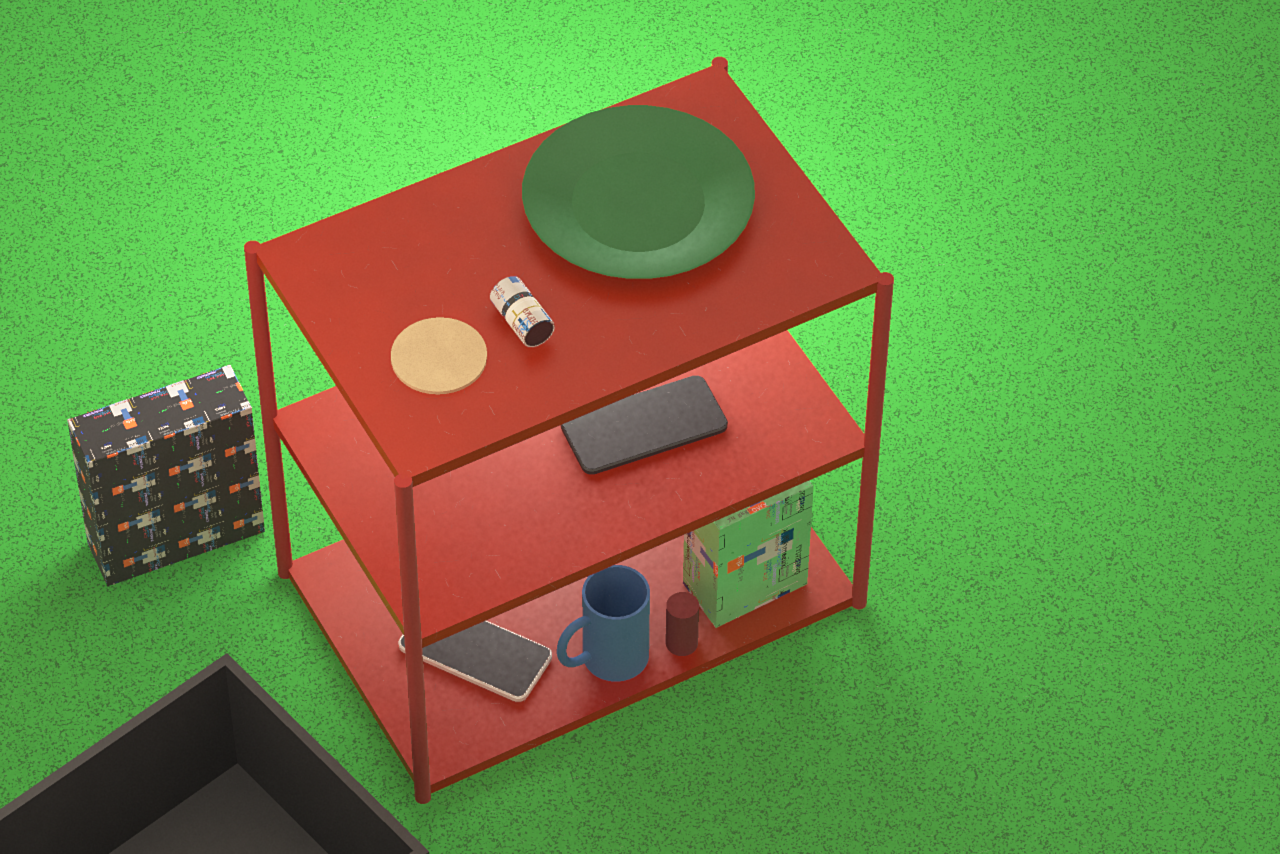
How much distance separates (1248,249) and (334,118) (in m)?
1.022

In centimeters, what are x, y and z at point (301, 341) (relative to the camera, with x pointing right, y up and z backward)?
(-36.2, 9.1, -437.6)

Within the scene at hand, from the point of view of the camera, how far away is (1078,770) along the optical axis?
159.03 inches

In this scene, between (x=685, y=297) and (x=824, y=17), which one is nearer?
(x=685, y=297)

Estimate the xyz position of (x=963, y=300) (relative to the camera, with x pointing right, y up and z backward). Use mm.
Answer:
(349, 136, -4418)

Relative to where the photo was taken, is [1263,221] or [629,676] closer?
[629,676]

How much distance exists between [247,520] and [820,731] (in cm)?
62.8

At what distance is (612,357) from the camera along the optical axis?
12.169 ft

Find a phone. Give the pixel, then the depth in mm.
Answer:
(490, 659), 4090 mm

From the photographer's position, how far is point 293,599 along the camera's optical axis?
4.163 metres

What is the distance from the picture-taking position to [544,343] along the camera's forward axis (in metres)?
3.719

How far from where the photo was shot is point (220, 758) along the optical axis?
400.6 centimetres

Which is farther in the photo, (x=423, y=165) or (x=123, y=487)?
(x=423, y=165)

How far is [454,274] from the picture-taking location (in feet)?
12.368

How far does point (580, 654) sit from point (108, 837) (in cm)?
49.9

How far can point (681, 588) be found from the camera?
4156 mm

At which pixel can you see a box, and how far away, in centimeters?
(167, 474), 407.8 centimeters

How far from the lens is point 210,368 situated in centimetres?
435.2

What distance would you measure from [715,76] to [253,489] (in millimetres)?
653
